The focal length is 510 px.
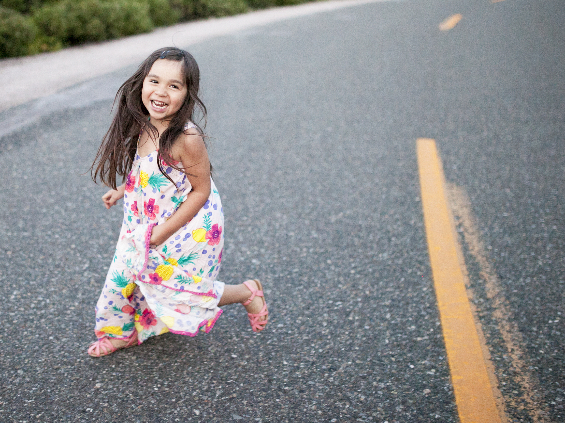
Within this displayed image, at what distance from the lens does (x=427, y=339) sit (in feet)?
7.84

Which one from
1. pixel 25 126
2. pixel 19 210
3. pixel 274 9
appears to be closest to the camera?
pixel 19 210

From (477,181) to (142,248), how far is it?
2860 millimetres

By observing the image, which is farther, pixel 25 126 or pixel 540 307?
pixel 25 126

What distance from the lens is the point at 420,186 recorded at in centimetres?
389

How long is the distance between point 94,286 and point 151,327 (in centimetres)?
61

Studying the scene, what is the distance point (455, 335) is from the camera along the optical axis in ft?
7.89

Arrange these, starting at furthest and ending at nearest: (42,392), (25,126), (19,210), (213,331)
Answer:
(25,126)
(19,210)
(213,331)
(42,392)

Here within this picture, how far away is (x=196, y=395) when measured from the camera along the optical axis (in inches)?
81.0

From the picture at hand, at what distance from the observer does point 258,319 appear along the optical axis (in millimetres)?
2397

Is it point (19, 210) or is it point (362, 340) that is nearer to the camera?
point (362, 340)

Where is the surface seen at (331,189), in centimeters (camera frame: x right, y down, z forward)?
(37, -16, 388)

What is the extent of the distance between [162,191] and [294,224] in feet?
5.00

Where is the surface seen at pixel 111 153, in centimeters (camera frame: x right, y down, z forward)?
(-70, -23, 210)

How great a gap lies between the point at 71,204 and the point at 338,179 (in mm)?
1968

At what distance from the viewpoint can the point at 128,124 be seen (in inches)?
82.2

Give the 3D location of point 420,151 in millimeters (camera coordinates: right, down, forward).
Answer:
(1217, -526, 4509)

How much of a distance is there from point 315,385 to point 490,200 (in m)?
2.21

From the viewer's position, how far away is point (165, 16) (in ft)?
37.0

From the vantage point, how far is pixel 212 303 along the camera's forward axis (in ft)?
7.14

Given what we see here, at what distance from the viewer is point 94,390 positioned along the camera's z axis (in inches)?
81.4

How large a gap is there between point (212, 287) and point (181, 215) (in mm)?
357

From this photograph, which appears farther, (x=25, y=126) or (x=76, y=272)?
(x=25, y=126)
